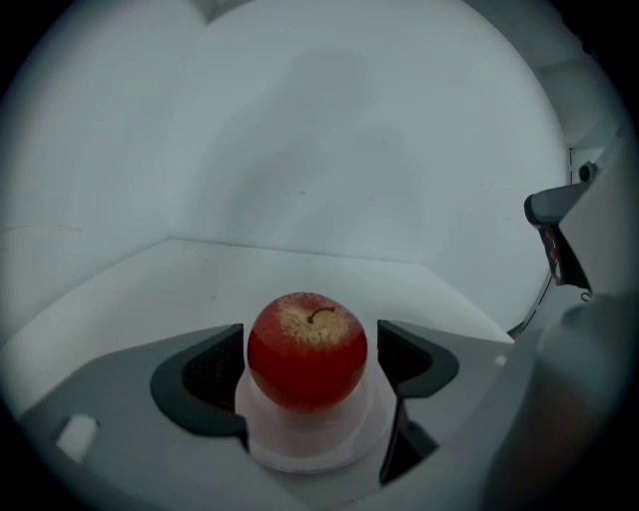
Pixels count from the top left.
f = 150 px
As seen in the photo, which lies farther from the camera: the spot at pixel (245, 140) or the spot at pixel (229, 292)? Answer in a sentence. -> Measured from the camera, the farther of the spot at pixel (245, 140) and the spot at pixel (229, 292) is the spot at pixel (245, 140).
As seen in the photo, which lies farther from the camera: the spot at pixel (297, 392) or the spot at pixel (191, 232)? Answer in a sentence. -> Measured from the camera, the farther of the spot at pixel (297, 392) and the spot at pixel (191, 232) is the spot at pixel (191, 232).
As seen in the photo, which lies farther from the camera: the spot at pixel (245, 246) or the spot at pixel (418, 304)? Answer in a sentence. -> Measured from the camera, the farther of the spot at pixel (245, 246) and the spot at pixel (418, 304) is the spot at pixel (245, 246).
How far into the scene is the spot at pixel (254, 243), counting from the camera? Answer in a sentence. -> Looking through the camera, the spot at pixel (254, 243) is about 37.8 cm away.
